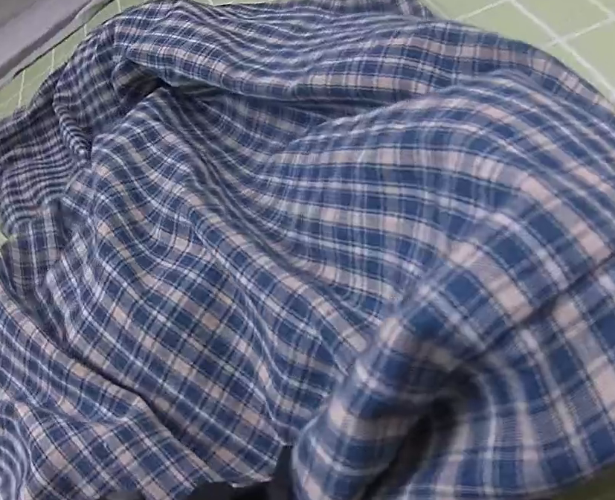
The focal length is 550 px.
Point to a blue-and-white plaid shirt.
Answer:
[314, 222]

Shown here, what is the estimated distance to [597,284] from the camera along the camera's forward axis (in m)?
0.070

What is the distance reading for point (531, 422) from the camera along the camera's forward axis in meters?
0.070

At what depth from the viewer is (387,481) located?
0.254 ft

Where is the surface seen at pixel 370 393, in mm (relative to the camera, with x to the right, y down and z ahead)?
(8, 19, 73)

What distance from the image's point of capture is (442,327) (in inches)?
2.83

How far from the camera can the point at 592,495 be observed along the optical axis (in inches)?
5.50

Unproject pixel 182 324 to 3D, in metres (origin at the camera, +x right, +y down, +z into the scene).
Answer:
(-0.038, 0.022, 0.169)

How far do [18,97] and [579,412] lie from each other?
18.43 inches

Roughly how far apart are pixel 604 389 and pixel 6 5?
0.581 metres

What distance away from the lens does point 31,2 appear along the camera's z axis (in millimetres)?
463

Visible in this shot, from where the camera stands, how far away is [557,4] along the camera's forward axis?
254 mm

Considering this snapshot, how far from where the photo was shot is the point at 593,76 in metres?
0.227
